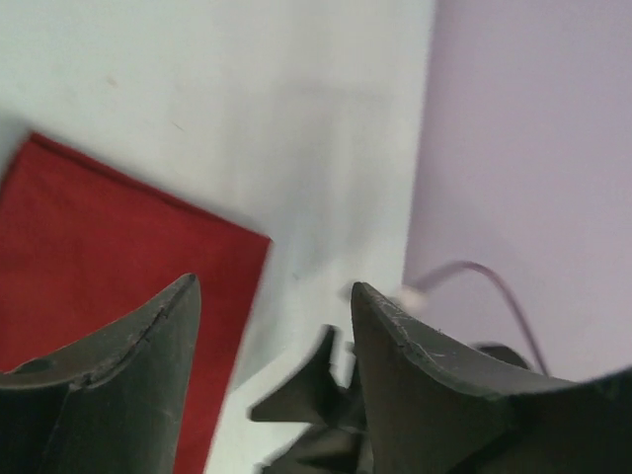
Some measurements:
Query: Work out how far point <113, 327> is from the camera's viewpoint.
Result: About 3.7 inches
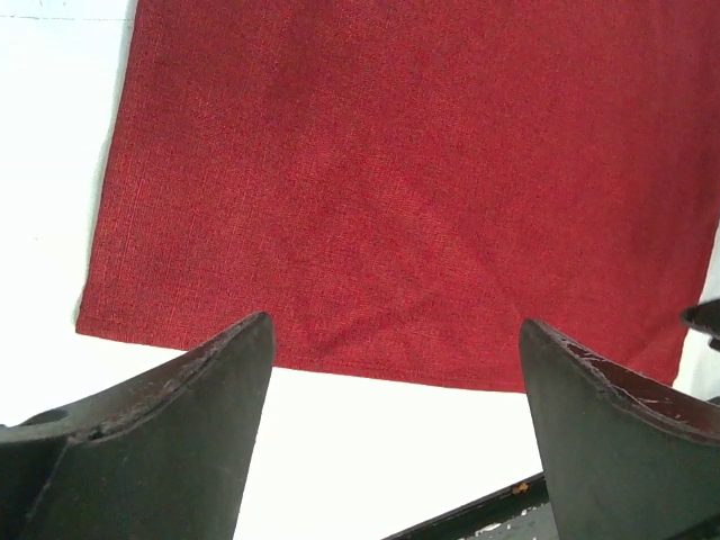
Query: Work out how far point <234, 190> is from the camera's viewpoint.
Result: About 9.5 inches
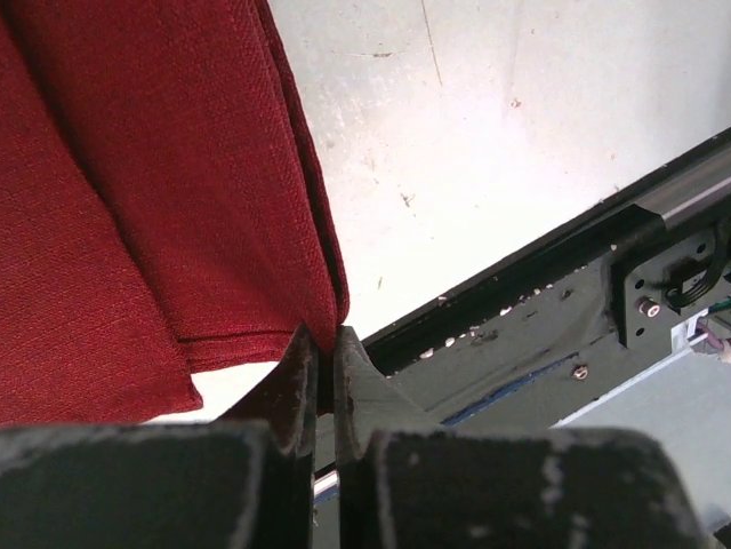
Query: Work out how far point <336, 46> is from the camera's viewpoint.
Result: About 6.5 inches
